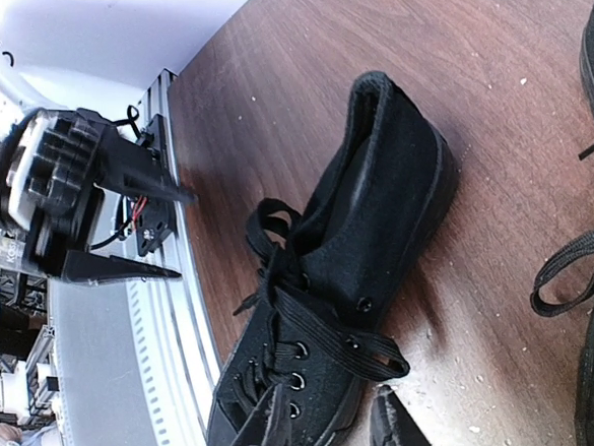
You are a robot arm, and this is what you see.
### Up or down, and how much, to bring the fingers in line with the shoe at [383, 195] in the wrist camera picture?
3.7 centimeters up in the wrist view.

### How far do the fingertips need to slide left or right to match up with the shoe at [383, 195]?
Should be 2.3 centimeters to the right.

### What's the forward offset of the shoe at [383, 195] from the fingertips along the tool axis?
Around 7.4 centimeters to go.

